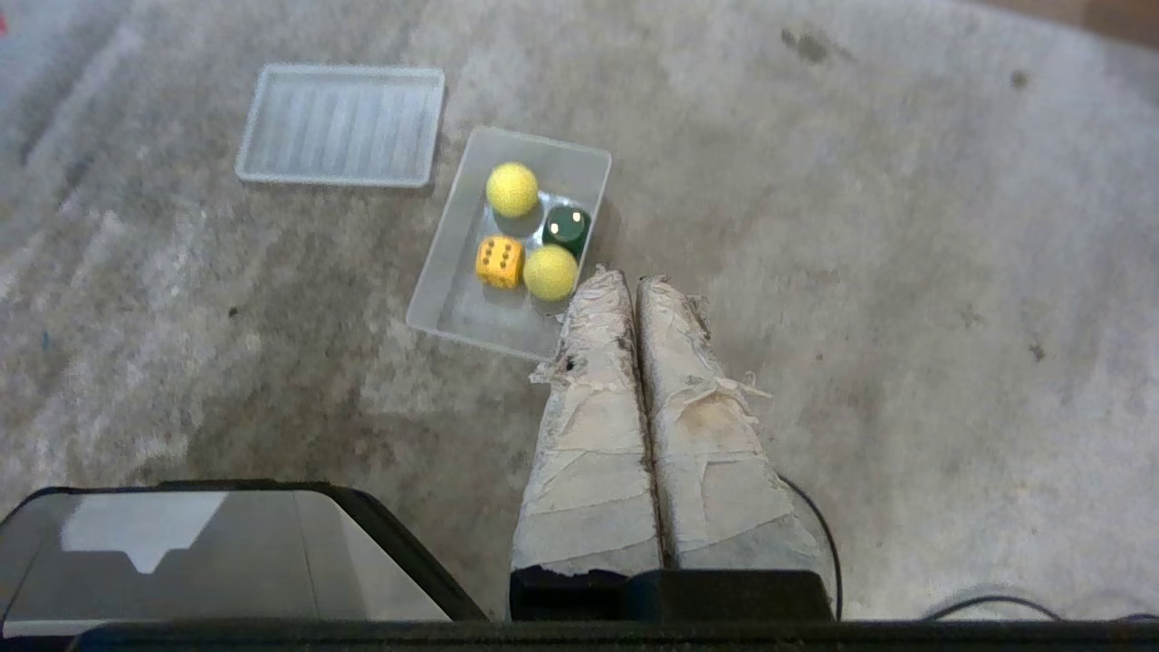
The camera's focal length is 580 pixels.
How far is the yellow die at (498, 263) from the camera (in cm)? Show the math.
Physical span ≈ 6.0 cm
Edges: (494, 285), (504, 236)
Apparent span = √((504 − 494)² + (285 − 236)²) = 50 px
Depth = focal length × physical span / apparent span = 580 × 6.0 / 50 = 69.6 cm
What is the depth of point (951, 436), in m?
0.67
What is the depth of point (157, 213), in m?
0.80
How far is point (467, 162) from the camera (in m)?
0.79
